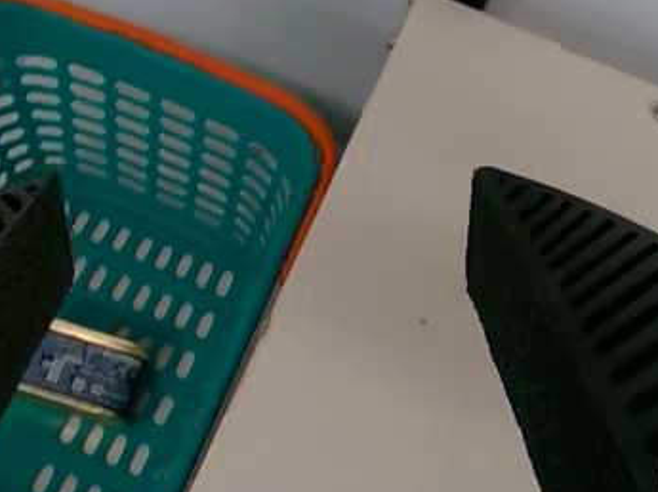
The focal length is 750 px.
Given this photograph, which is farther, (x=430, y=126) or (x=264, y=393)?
(x=430, y=126)

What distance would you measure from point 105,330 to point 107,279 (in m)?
0.04

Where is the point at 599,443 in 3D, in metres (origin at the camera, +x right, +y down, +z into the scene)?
(0.030, 0.021, 0.084)

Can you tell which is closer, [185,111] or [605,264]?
[605,264]

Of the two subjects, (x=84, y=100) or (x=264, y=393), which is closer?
(x=264, y=393)

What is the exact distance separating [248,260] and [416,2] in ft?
0.79

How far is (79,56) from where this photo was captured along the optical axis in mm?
490

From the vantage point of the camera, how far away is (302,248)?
1.236 ft

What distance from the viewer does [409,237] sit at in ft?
1.28

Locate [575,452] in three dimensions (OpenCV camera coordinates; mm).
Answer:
(29, 24, 91)

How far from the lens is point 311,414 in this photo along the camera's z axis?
34.3cm

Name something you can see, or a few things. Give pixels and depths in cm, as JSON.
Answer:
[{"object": "can", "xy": [88, 367], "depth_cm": 50.2}, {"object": "teal basket", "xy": [140, 56], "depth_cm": 47.6}]

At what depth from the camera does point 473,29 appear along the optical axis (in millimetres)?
464

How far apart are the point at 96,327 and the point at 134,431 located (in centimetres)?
8.4

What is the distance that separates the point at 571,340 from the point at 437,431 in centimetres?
27.0

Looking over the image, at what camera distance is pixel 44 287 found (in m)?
0.13

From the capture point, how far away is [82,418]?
0.54 meters

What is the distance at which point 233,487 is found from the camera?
32.4 centimetres
